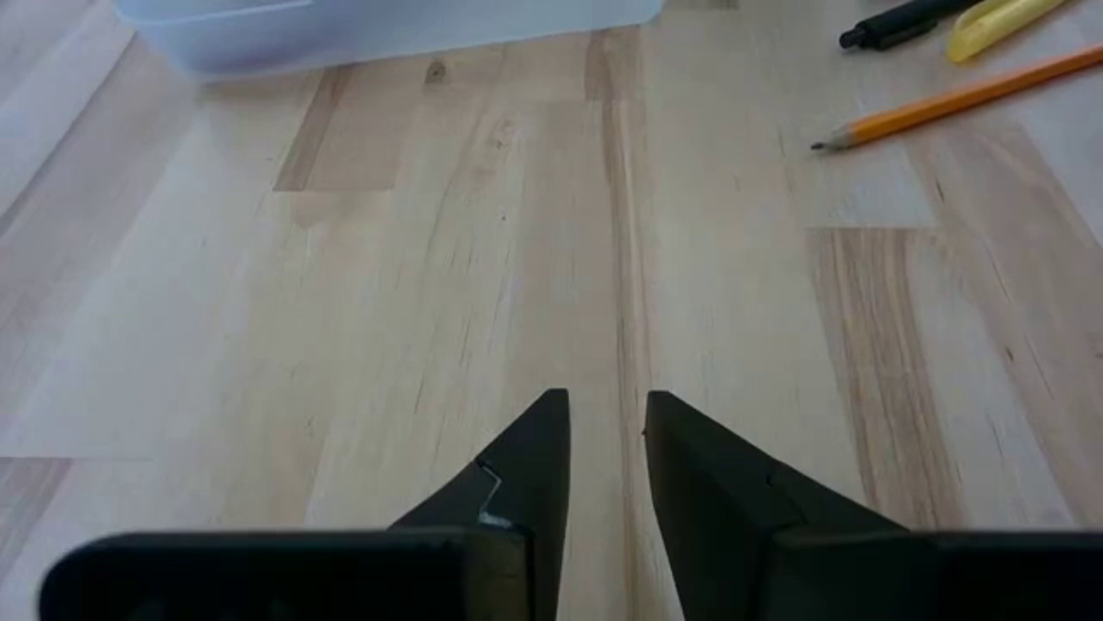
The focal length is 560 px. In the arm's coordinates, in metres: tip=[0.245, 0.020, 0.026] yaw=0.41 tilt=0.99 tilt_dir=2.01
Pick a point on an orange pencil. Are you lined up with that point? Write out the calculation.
Orange pencil: at (879, 126)
Going straight down, the gripper lands at: (605, 479)
Gap right in the picture: about 0.103 m
Gap up in the picture: about 0.120 m
Picture right, in the arm's axes = (cos(yaw), sin(yaw)) = (cos(0.41), sin(0.41)) = (0.917, 0.399)
Picture up, in the arm's axes = (-sin(yaw), cos(yaw)) = (-0.399, 0.917)
Move = gap right * picture right + gap up * picture up = 0.103 * (0.917, 0.399) + 0.120 * (-0.399, 0.917) = (0.047, 0.151) m
New position = tip + move = (0.245, 0.020) + (0.047, 0.151) = (0.292, 0.171) m
Length of the move = sqrt(0.047^2 + 0.151^2) = 0.158 m
Lined up (within 0.02 m)? 0.158 >= 0.02, so no
